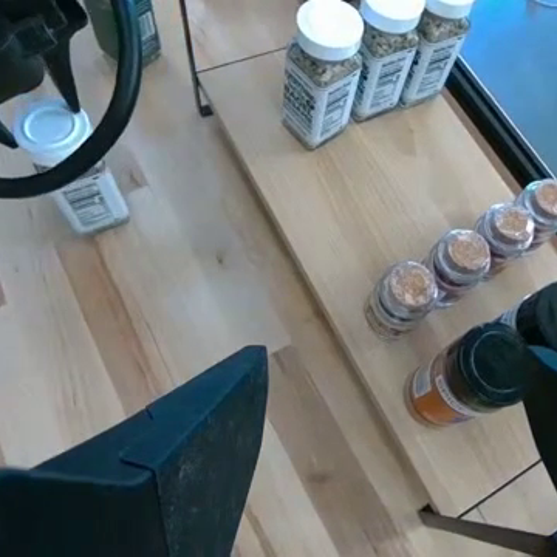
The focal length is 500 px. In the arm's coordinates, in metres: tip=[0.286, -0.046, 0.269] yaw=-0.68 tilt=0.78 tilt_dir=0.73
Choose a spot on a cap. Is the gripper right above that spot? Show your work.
Cap: at (334, 37)
Where the gripper would land: (305, 456)
Offset right in the image ~ -0.001 m
Offset up in the image ~ 0.248 m
Image right, in the arm's axes = (cos(yaw), sin(yaw)) = (cos(-0.68), sin(-0.68)) = (0.778, -0.629)
Image up, in the arm's axes = (-sin(yaw), cos(yaw)) = (0.629, 0.778)
Move = offset right * image right + offset up * image up = -0.001 * (0.778, -0.629) + 0.248 * (0.629, 0.778) = (0.155, 0.194) m
Target = tip + move = (0.286, -0.046) + (0.155, 0.194) = (0.441, 0.148) m
Length of the move = sqrt(0.155**2 + 0.194**2) = 0.248 m
Lined up (within 0.02 m)? 0.248 >= 0.02, so no
